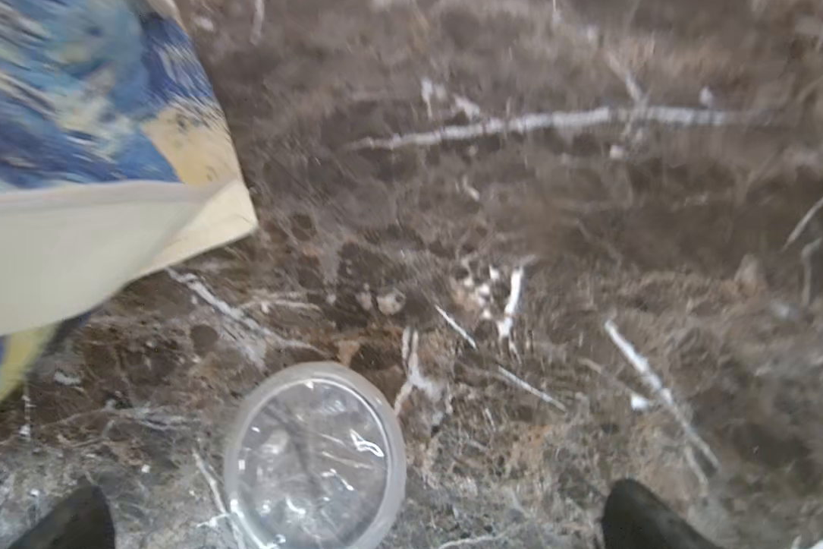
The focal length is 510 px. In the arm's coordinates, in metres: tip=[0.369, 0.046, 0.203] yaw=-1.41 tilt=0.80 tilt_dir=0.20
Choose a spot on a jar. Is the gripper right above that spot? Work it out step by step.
Jar: at (314, 471)
Where the gripper would land: (367, 458)
Gap right in the picture ≈ -0.023 m
Gap up in the picture ≈ -0.004 m
Picture right, in the arm's axes = (cos(yaw), sin(yaw)) = (cos(-1.41), sin(-1.41)) = (0.160, -0.987)
Picture up, in the arm's axes = (-sin(yaw), cos(yaw)) = (0.987, 0.160)
Move = gap right × picture right + gap up × picture up = -0.023 × (0.160, -0.987) + (-0.004) × (0.987, 0.160) = (-0.008, 0.022) m
New position = tip + move = (0.369, 0.046) + (-0.008, 0.022) = (0.361, 0.068) m
Distance to move = √((-0.008)² + 0.022²) = 0.023 m
Lined up (within 0.02 m)? 0.023 ≥ 0.02, so no
